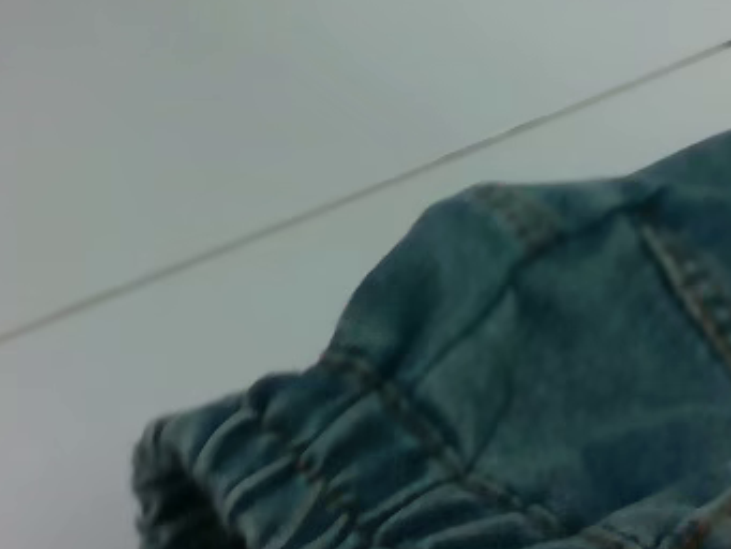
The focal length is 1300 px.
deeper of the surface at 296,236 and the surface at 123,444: surface at 296,236
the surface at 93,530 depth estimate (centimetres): 30
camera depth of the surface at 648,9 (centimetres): 55
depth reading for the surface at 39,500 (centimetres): 31
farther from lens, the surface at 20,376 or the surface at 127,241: surface at 127,241
